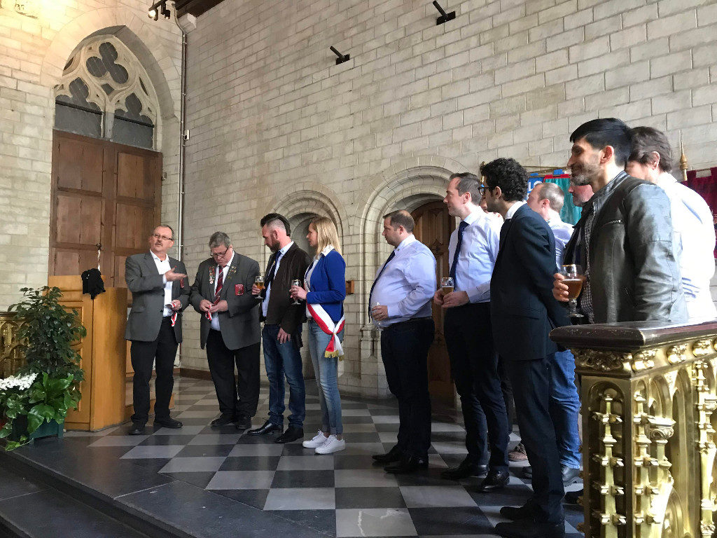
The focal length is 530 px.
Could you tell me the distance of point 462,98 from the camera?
17.4 ft

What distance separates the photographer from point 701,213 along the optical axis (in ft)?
6.97

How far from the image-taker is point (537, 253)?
227cm

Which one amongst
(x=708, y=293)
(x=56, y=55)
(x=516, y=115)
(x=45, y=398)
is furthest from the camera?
(x=56, y=55)

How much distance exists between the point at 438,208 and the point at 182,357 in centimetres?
470

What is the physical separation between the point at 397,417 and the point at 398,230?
6.87ft

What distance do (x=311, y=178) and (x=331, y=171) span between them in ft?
1.18

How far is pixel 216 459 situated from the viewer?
11.0ft

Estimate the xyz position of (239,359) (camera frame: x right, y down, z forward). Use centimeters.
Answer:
(-96, 73, 431)

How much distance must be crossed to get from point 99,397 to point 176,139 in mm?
5399

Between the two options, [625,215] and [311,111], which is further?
[311,111]

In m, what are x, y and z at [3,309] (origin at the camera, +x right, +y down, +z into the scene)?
(-4.40, 0.50, 6.63)

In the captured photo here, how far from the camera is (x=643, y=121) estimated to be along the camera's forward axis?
4215 millimetres

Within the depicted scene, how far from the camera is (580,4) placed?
15.1ft

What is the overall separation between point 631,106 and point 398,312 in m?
2.77

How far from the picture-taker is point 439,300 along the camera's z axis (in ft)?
9.47

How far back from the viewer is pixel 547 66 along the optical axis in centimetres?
478

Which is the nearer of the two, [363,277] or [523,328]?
[523,328]

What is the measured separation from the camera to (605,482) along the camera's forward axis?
1.18 m

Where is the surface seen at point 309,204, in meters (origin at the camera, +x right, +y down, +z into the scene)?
(-0.61, -0.82, 6.74)

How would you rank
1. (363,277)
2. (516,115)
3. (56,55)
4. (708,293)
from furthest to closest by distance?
1. (56,55)
2. (363,277)
3. (516,115)
4. (708,293)

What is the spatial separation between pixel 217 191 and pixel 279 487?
5.84 m

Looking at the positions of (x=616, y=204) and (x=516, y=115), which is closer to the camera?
(x=616, y=204)
